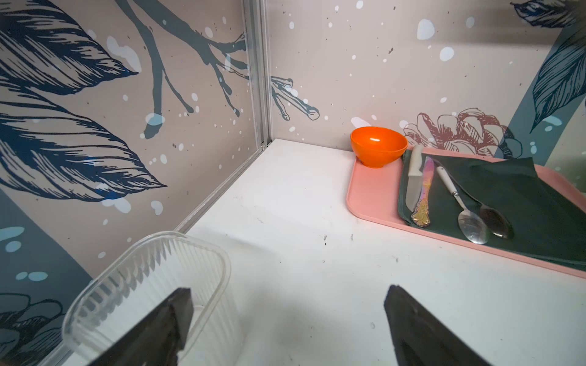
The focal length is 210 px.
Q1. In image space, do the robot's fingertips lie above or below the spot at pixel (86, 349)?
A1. Above.

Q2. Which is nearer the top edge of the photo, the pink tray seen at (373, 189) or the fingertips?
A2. The pink tray seen at (373, 189).

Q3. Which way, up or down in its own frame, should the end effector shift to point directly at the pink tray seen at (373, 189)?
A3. Down.

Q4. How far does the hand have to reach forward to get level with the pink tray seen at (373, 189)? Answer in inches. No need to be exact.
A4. 11in.

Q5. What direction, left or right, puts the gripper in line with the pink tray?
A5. Right.

